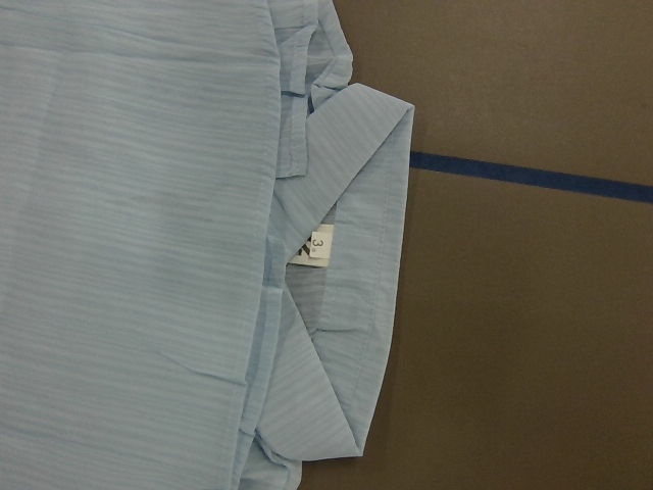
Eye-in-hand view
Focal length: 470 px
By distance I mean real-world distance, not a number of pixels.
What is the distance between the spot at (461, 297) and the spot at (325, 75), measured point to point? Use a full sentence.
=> The distance separating the spot at (461, 297) and the spot at (325, 75) is roughly 15.4 centimeters.
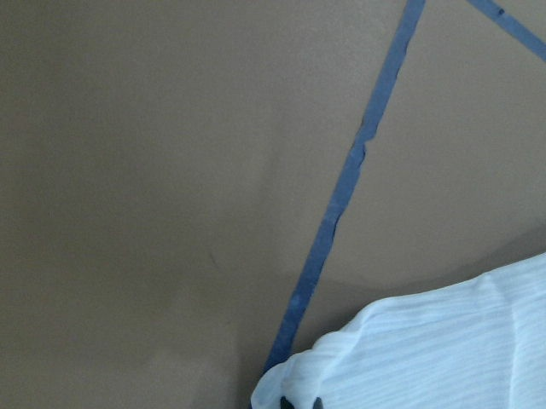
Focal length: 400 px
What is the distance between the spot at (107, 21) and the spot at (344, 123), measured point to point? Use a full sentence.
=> The distance separating the spot at (107, 21) and the spot at (344, 123) is roughly 11.5 centimeters.
